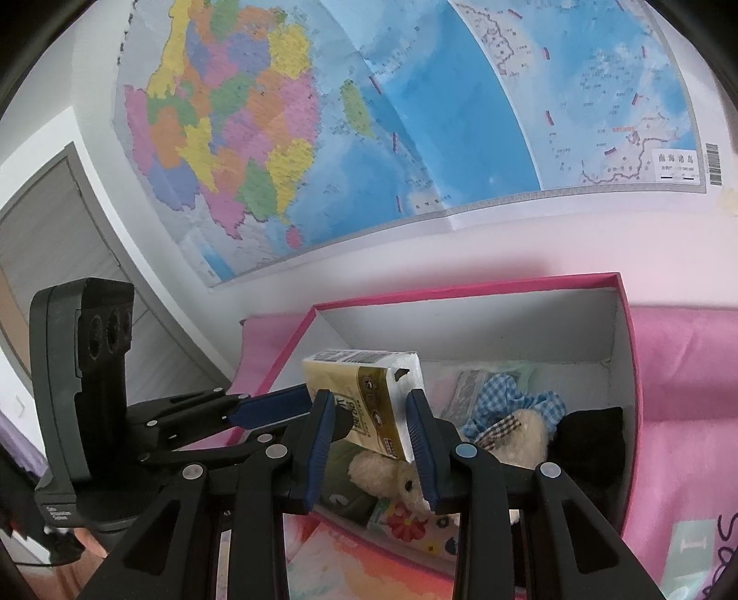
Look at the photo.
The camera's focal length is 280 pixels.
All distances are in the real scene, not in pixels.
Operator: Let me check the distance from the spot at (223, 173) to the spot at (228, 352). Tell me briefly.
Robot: Best guess: 98.6 centimeters.
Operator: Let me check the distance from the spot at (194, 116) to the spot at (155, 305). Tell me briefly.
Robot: Best guess: 117.0 centimeters.
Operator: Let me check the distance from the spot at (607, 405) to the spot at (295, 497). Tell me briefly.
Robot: Best guess: 21.5 centimeters.
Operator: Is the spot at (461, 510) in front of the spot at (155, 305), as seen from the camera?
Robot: Yep
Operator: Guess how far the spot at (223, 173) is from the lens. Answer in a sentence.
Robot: The spot at (223, 173) sits about 30.0 centimeters away.
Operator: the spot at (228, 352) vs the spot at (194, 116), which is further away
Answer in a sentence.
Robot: My answer is the spot at (228, 352).
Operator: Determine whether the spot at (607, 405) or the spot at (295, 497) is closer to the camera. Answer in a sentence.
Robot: The spot at (295, 497) is nearer.
